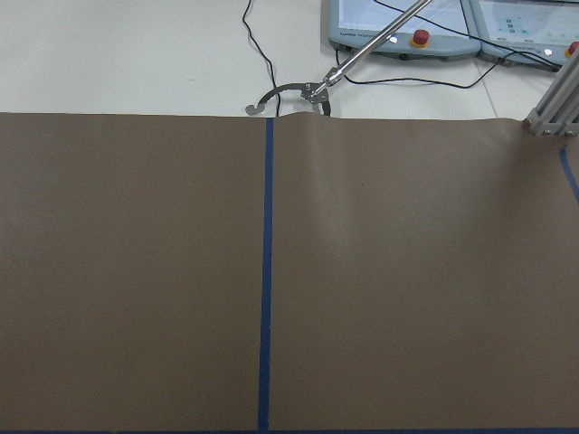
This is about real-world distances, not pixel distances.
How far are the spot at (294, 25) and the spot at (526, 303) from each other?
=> Approximately 0.691 metres.
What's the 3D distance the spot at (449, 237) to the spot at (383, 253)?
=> Approximately 0.084 metres.
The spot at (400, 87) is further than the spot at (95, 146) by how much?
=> Approximately 0.238 metres.
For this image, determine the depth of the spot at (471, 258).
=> Approximately 0.482 metres.
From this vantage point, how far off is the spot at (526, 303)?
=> Approximately 0.454 metres.
